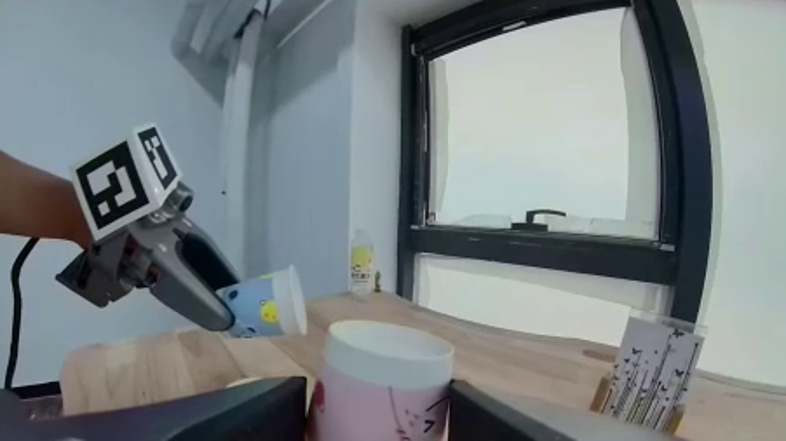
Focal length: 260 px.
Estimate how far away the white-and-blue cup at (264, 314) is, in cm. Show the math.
True size ≈ 5.5 cm
Edge pixels: (256, 279), (270, 335)
Apparent size = sqrt((270 - 256)^2 + (335 - 279)^2) = 58 px
Distance from the camera = focal length * true size / apparent size = 260 * 5.5 / 58 = 24.7 cm
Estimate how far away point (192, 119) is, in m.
1.268
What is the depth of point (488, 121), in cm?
84.7
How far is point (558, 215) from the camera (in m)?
0.719
